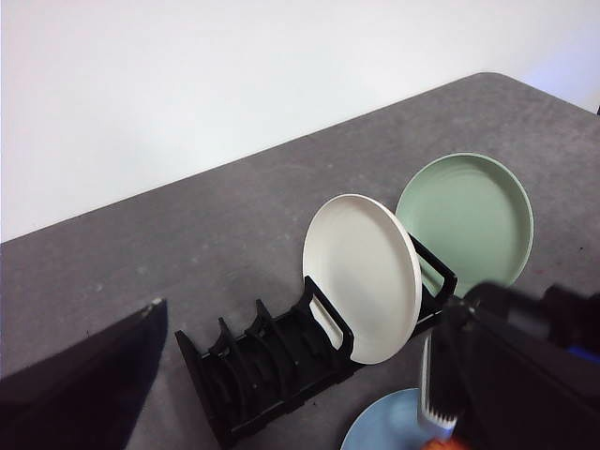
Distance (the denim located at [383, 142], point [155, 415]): no denim visible
point [117, 178] → point [400, 427] length: 64 cm
cream-white plate position in the image: [360, 277]
est. distance point [562, 188] to point [108, 142]: 80 cm
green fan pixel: no green fan visible
